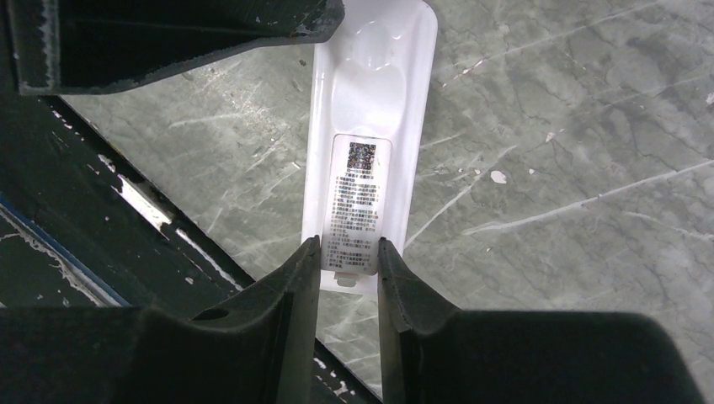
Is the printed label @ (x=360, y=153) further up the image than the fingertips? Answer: yes
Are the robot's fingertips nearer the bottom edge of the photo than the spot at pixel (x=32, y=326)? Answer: no
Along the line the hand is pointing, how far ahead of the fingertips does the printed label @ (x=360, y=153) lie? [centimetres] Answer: 2.9
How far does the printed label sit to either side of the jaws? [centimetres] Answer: 0.4 to the right
